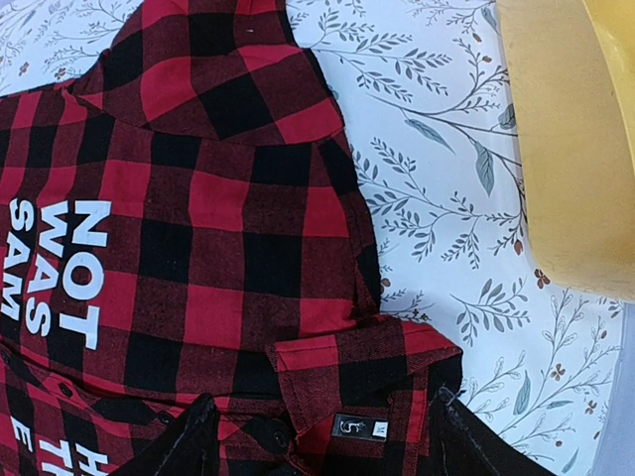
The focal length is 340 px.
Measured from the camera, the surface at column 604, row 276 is 13.6cm away.
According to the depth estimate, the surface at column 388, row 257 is 21.2cm from the camera.
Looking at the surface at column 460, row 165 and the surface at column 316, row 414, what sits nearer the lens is the surface at column 316, row 414.
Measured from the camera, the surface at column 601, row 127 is 13.1cm away.
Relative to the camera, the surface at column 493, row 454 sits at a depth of 5.5cm.
